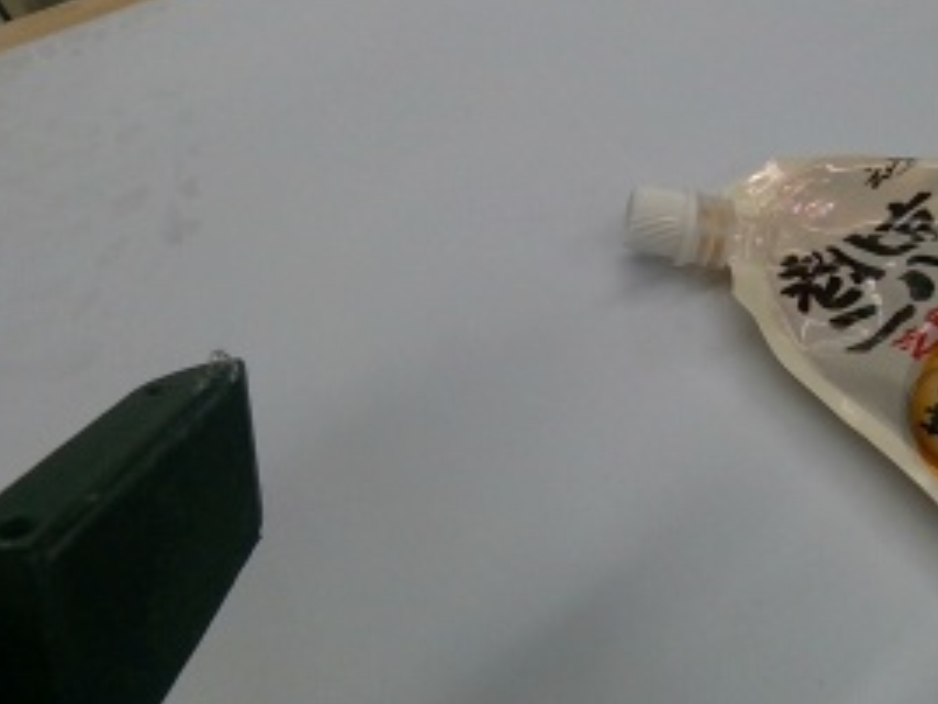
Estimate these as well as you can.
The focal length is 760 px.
- What's the depth to the white cap? Reply in plain English.
- That's 0.197 meters.
- Give me the width of the white cap, please. Reply in plain English.
- 0.018 meters or so.
